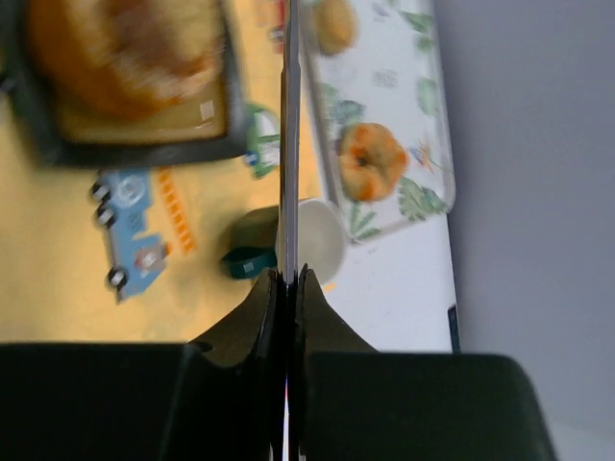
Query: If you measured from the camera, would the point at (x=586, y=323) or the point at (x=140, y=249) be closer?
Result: The point at (x=140, y=249).
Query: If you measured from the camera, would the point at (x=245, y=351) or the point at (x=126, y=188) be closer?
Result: The point at (x=245, y=351).
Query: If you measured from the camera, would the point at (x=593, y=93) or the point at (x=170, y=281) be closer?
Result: The point at (x=170, y=281).
